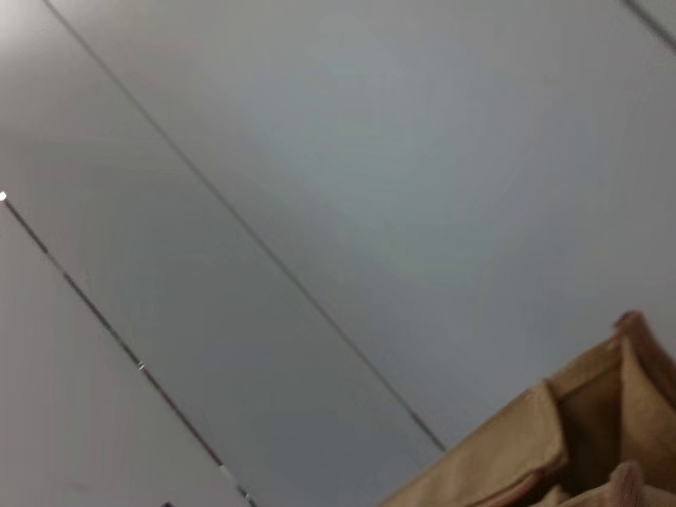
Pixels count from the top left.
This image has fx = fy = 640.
Q1. Compute the depth of pixel <533, 289> in camera coordinates. Report lengths in millimetres.
A1. around 578 mm

Q2. How far is pixel <262, 114> from me, looking through this camera, in millimetres?
A2. around 682 mm

Q3. i need the depth for pixel <310, 481>
Report lengths in millimetres.
A3. around 834 mm

Q4. Give me the depth of pixel <296, 269>. Report lengths in millimetres.
A4. around 726 mm

Q5. What is the distance between the camera and pixel <395, 305>, in millimetres?
A5. around 665 mm

